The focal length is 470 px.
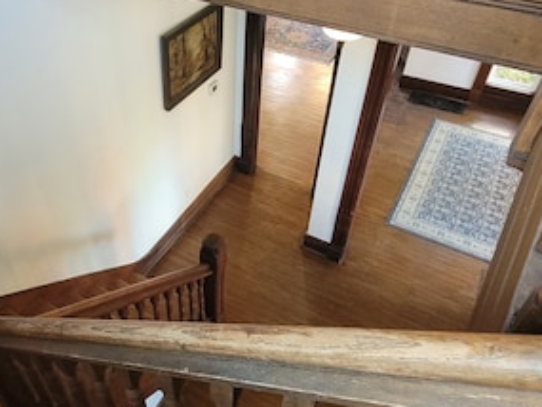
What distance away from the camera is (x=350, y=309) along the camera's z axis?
3.65 meters

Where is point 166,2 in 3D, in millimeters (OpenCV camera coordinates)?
(-659, -1246, 2707)

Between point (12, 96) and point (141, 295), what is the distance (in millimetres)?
1068

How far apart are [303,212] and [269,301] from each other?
0.99m

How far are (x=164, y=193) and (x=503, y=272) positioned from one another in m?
2.69

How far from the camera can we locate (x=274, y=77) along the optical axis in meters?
5.70

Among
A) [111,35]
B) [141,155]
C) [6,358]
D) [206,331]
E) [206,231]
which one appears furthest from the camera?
[206,231]

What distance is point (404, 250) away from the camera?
4.04m

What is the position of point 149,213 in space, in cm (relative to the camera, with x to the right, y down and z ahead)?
(-95, 6, 347)

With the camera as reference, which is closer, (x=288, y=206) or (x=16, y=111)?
(x=16, y=111)

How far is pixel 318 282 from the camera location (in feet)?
12.4

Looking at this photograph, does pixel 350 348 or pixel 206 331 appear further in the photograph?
pixel 206 331

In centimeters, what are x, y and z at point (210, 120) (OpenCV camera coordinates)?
(-54, -71, 383)

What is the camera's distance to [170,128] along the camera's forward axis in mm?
3286

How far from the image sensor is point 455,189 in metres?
4.58

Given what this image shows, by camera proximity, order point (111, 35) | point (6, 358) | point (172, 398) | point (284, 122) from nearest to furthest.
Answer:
point (172, 398)
point (6, 358)
point (111, 35)
point (284, 122)

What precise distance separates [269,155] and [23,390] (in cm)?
355

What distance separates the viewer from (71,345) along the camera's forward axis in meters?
0.97

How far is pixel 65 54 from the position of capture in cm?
210

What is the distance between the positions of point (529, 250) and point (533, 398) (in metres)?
0.38

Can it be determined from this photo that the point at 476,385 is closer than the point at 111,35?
Yes

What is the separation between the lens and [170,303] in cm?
209

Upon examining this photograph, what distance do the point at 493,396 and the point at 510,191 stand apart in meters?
4.50
